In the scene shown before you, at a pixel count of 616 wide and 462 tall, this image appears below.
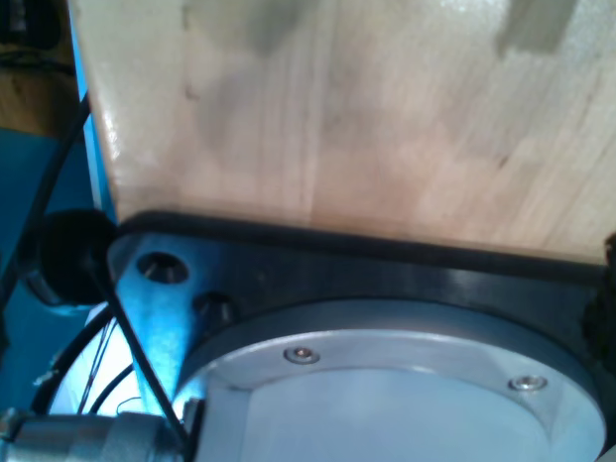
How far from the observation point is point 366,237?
0.450 ft

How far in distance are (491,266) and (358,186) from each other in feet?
0.119

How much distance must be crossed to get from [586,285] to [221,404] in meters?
0.090

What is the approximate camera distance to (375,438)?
12.8cm

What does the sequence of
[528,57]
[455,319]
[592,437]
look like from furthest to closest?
1. [592,437]
2. [455,319]
3. [528,57]

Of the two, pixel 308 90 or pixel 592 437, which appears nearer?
pixel 308 90

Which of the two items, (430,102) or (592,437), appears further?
(592,437)

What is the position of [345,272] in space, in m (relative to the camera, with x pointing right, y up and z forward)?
(0.009, -0.009, 0.138)

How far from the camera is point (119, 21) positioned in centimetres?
10.4

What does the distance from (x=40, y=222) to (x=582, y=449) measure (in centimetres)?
15.6

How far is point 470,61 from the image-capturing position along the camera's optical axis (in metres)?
0.103

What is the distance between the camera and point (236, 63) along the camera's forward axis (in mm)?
107

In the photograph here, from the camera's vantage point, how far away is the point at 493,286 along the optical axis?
13.7 cm

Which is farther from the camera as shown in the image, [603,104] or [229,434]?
[229,434]

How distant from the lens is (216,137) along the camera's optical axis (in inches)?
4.71

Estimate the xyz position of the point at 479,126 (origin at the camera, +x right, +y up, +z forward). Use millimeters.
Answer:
(32, 19, 113)

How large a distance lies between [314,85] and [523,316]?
0.248 feet

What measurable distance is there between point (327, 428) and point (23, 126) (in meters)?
1.508

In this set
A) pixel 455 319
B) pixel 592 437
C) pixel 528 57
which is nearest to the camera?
pixel 528 57

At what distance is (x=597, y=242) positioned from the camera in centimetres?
13.2

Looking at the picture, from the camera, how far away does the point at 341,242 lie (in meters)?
0.136

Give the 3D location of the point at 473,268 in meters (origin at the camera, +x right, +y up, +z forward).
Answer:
(0.037, -0.008, 0.135)
